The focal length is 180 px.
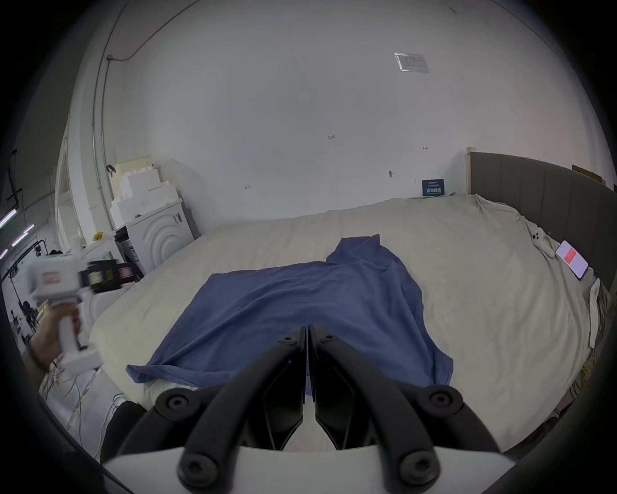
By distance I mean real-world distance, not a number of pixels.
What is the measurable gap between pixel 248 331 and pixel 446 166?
1.418 meters

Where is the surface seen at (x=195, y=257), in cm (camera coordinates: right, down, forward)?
(-59.9, 5.3, 85.1)

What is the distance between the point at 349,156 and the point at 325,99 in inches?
16.28

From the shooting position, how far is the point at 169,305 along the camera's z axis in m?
0.498

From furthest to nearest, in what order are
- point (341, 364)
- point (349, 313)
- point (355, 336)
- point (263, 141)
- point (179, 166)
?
1. point (179, 166)
2. point (263, 141)
3. point (349, 313)
4. point (355, 336)
5. point (341, 364)

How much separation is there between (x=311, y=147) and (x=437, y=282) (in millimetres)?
1037

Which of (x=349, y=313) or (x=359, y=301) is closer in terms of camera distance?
(x=349, y=313)

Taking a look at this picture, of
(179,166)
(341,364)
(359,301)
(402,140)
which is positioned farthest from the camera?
(179,166)

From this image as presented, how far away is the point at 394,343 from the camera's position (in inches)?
10.37

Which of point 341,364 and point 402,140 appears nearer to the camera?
point 341,364

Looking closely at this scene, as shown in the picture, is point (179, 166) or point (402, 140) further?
point (179, 166)

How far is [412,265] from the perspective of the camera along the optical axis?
17.84 inches

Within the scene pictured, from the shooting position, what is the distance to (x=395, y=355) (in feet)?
0.800

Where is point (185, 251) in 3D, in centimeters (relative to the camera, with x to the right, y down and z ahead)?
(-78.5, 2.5, 99.6)

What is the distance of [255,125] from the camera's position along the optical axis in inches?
40.43

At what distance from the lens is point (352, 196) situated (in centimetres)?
115.4

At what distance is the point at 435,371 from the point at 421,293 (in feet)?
0.597

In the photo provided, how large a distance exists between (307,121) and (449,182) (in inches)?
41.26

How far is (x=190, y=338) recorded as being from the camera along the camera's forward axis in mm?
358

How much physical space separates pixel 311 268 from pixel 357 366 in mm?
473

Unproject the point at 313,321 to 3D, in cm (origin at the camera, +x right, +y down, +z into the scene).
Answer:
(0.9, 14.9, 34.9)

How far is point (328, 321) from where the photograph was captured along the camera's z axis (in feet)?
1.110

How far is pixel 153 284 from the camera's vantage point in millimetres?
660
